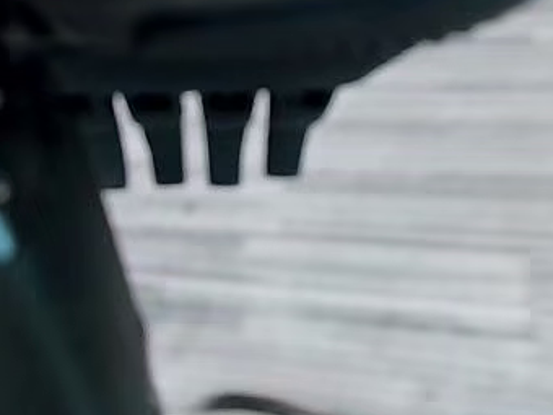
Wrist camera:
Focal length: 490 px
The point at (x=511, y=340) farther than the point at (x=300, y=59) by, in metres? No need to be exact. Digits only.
0.60

